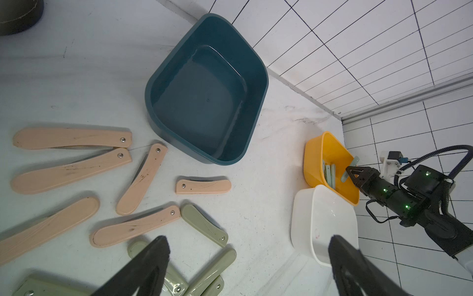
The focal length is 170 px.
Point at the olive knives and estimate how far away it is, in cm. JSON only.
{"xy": [204, 225], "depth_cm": 26.8}
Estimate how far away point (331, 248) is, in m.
0.091
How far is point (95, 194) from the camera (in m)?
0.202
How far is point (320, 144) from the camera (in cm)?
45.6
